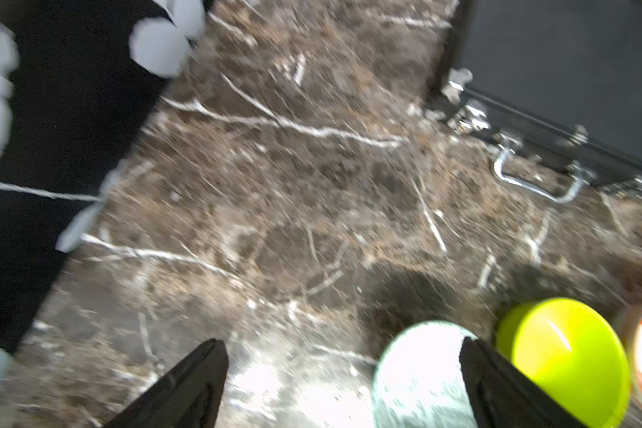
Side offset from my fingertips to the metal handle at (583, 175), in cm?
right 28.2
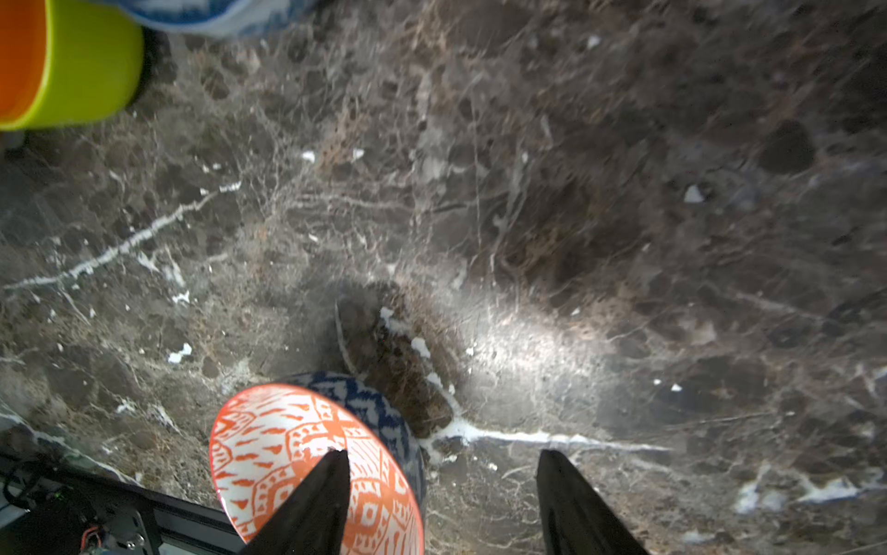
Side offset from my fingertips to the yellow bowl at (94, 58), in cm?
left 16.3
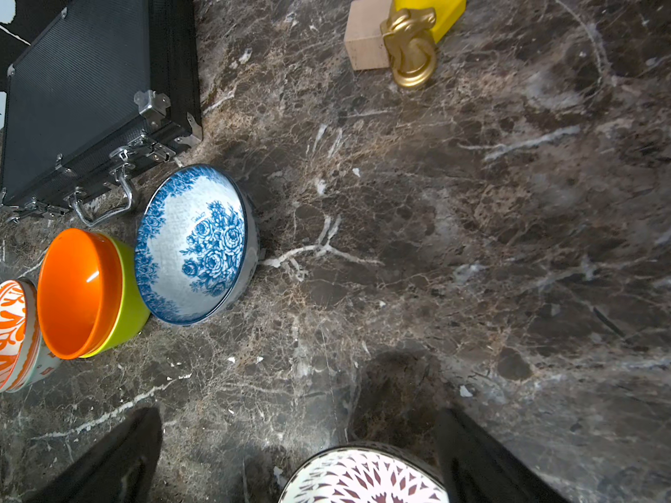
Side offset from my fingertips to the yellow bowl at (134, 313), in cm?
left 15.0
